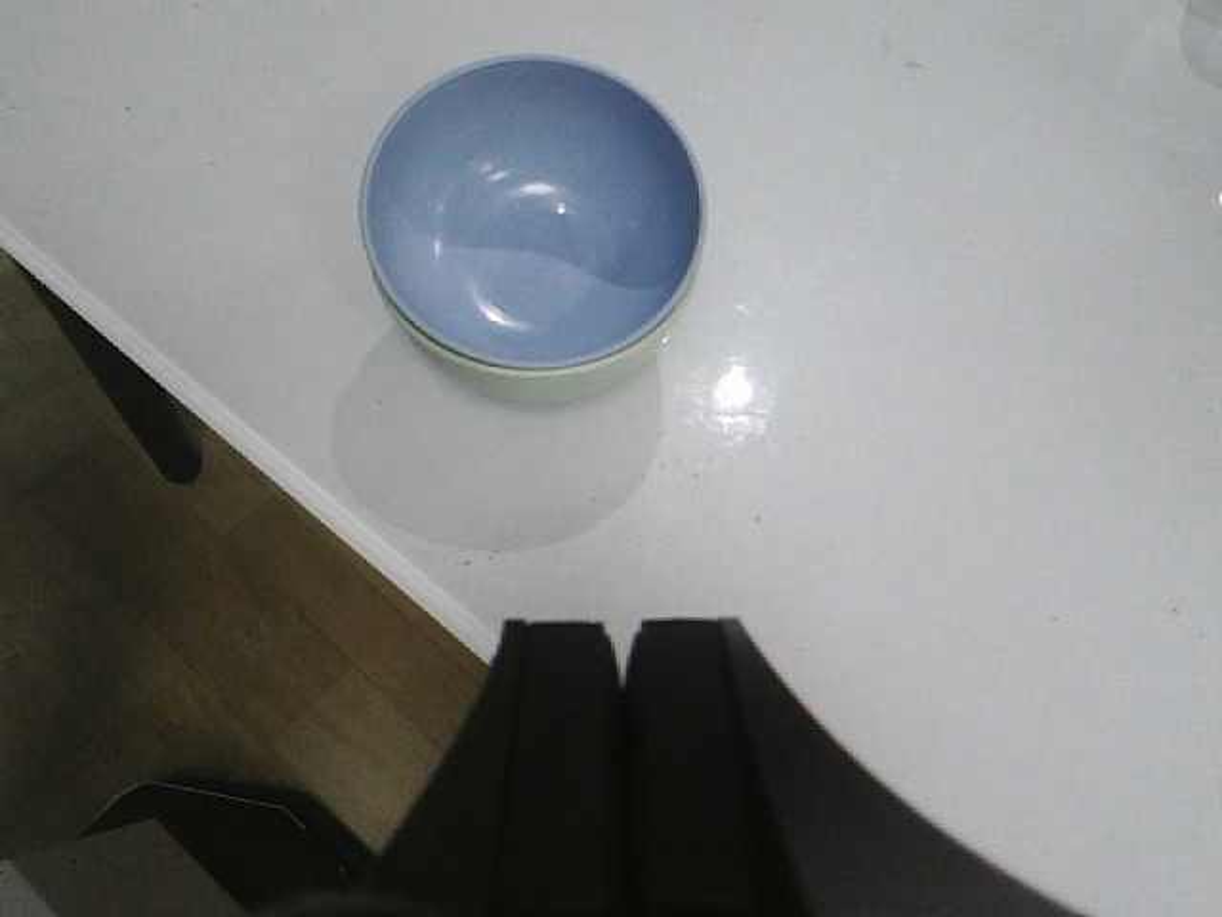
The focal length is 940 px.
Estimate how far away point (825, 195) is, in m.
0.48
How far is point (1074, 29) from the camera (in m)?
0.55
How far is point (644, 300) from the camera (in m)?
0.39
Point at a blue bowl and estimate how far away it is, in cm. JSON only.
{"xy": [531, 211], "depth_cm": 42.6}
